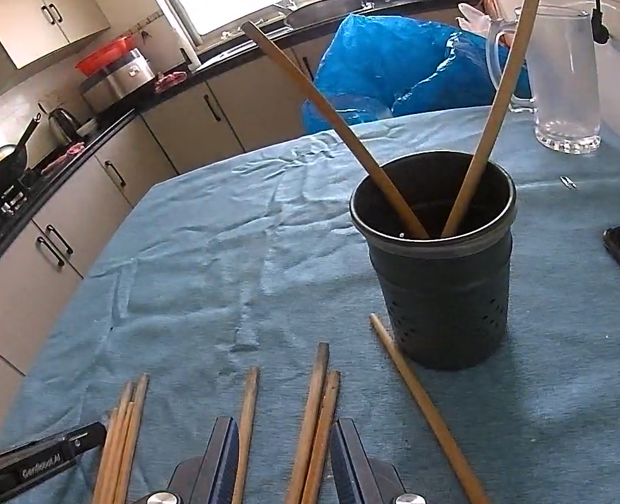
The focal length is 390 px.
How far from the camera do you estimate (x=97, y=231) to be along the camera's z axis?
121.1 cm

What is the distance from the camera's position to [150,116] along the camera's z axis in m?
1.518

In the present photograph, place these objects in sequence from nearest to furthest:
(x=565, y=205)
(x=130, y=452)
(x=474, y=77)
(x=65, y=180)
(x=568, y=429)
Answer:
(x=568, y=429) < (x=130, y=452) < (x=565, y=205) < (x=474, y=77) < (x=65, y=180)

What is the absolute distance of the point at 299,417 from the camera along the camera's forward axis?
0.713 feet

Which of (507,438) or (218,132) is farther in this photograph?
(218,132)

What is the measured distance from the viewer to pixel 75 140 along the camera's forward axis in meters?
1.513

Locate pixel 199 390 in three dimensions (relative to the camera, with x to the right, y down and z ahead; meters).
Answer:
(-0.080, 0.098, 0.258)

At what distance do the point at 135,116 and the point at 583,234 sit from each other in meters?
1.666

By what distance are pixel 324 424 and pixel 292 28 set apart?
1.530 m

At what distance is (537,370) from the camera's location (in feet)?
0.612

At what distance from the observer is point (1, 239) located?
33.68 inches

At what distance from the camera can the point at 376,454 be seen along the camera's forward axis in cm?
18.4

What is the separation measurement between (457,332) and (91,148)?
143.1 centimetres

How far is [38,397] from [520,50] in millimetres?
490

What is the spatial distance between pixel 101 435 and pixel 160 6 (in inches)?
82.97

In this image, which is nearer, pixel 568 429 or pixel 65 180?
pixel 568 429

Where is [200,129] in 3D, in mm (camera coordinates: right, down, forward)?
(-451, -536, 1549)

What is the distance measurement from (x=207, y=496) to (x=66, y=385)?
33.8 centimetres

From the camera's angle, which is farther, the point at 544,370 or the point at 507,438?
the point at 544,370

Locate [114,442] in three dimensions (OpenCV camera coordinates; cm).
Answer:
(-14.9, 14.0, 24.0)

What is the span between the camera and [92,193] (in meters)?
1.214

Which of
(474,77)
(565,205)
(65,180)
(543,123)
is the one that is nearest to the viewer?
(565,205)

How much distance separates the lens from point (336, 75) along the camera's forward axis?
68.3 centimetres
